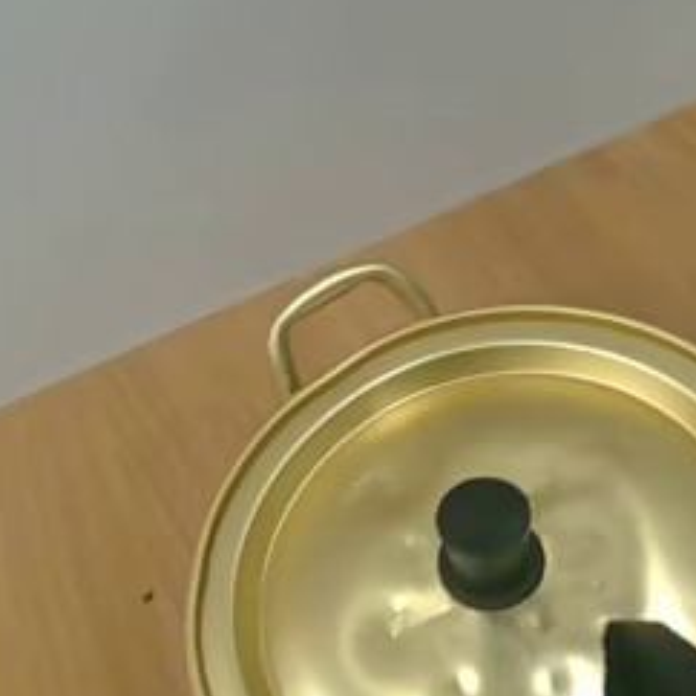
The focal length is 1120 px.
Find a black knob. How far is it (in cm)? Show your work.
Pixel: (490, 542)
Edge pixels: (486, 477), (494, 609)
Apparent size = sqrt((494 - 486)^2 + (609 - 477)^2) = 132 px
Actual size ≈ 3.4 cm
Depth = focal length * actual size / apparent size = 1120 * 3.4 / 132 = 28.8 cm
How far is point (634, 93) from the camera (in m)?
0.468
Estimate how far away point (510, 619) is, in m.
0.279
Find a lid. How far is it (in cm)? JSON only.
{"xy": [614, 542], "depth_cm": 28.8}
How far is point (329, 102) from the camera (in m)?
0.415
